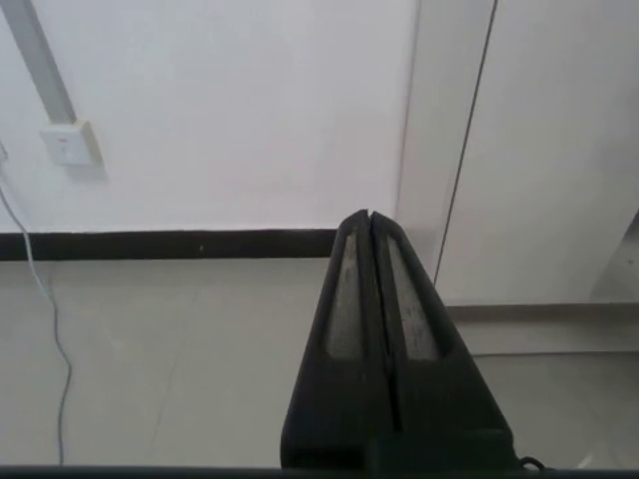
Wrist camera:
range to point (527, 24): 38 cm
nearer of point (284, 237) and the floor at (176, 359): The floor at (176, 359)
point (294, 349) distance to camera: 71 cm
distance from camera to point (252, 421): 63 cm
